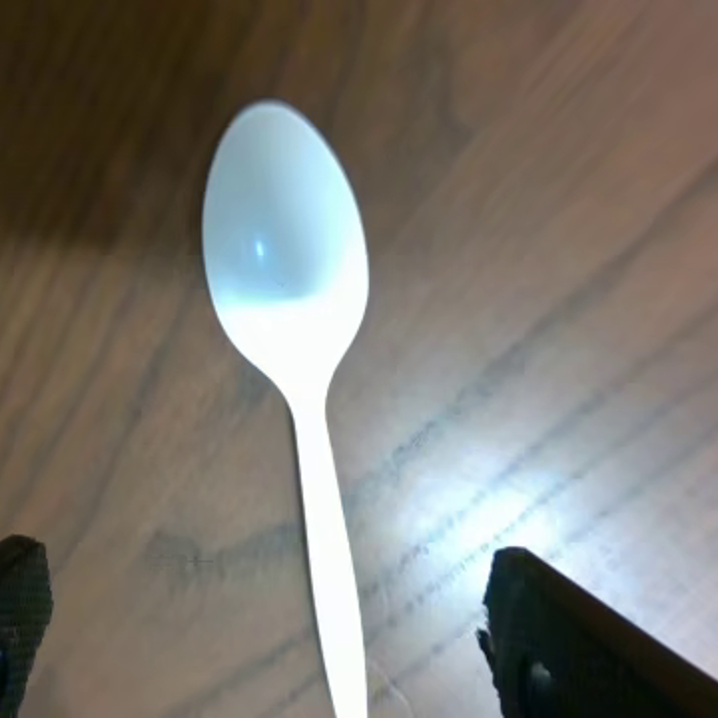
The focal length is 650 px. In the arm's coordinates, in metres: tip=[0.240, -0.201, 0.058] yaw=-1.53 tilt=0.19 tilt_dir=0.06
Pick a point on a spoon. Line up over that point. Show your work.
Spoon: pixel (284, 246)
Where the gripper would land: (265, 430)
Gap right in the picture ~ 0.004 m
Gap up in the picture ~ 0.046 m
Picture right, in the arm's axes = (cos(yaw), sin(yaw)) = (cos(-1.53), sin(-1.53)) = (0.041, -0.999)
Picture up, in the arm's axes = (-sin(yaw), cos(yaw)) = (0.999, 0.041)
Move = gap right * picture right + gap up * picture up = 0.004 * (0.041, -0.999) + 0.046 * (0.999, 0.041) = (0.046, -0.002) m
New position = tip + move = (0.240, -0.201) + (0.046, -0.002) = (0.286, -0.203) m
Length of the move = sqrt(0.046**2 + (-0.002)**2) = 0.046 m
Lined up before the move (within 0.02 m)? 0.046 >= 0.02, so no
